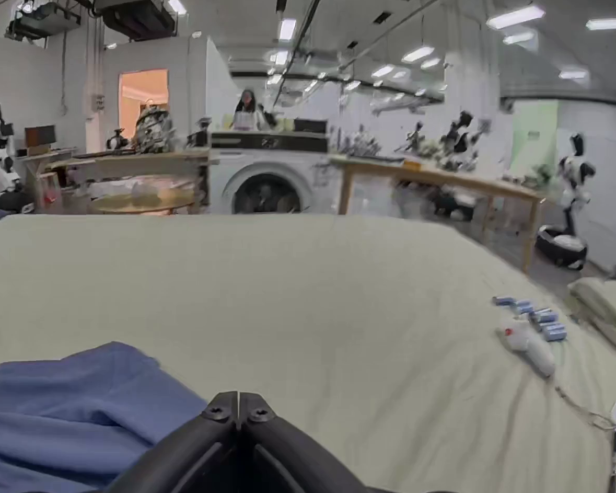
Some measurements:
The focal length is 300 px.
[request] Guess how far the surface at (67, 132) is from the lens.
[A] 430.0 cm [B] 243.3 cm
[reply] [A]
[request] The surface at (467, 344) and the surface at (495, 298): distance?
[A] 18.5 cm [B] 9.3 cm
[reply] [A]
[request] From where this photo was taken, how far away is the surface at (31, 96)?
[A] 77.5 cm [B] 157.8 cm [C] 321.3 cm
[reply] [C]
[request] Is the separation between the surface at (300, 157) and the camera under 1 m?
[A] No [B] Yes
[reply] [A]
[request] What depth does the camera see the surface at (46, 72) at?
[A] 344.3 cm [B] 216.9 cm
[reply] [A]
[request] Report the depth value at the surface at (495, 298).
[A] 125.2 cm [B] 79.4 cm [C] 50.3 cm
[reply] [C]
